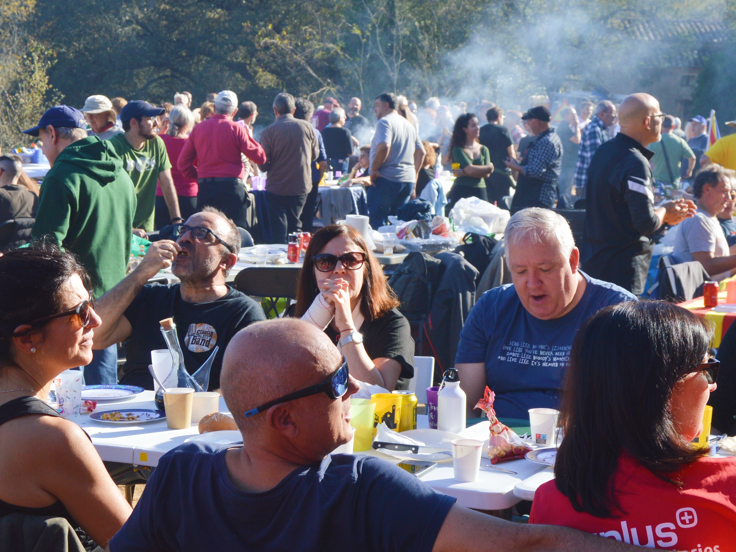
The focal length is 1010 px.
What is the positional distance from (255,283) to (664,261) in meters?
2.49

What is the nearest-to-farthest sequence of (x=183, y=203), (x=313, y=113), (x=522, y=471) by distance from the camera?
(x=522, y=471) → (x=183, y=203) → (x=313, y=113)

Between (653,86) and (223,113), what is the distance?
25688 millimetres

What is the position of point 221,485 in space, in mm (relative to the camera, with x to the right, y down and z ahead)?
(-268, 383, 1833)

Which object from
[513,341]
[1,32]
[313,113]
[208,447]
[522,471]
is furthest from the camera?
[1,32]

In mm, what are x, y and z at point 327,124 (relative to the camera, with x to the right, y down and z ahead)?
(-580, -2161, 14403)

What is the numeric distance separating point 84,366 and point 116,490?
1.29 meters

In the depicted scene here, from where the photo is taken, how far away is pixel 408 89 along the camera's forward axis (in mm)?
29900

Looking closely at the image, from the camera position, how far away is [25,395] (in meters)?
2.13

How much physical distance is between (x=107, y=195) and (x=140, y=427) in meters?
2.14

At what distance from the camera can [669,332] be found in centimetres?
190

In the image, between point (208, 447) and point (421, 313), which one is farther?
point (421, 313)

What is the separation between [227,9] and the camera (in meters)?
33.2

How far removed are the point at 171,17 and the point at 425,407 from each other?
31.3 metres

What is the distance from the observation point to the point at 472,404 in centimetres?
362

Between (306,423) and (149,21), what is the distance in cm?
3301

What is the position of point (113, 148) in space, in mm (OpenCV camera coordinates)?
(-1316, -655, 5176)

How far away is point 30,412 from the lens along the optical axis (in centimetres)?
205

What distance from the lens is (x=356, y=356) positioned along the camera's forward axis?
11.8 feet

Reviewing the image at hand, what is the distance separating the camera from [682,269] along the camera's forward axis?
527cm

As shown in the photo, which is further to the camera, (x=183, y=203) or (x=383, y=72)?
(x=383, y=72)

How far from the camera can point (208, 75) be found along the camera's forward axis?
107 ft
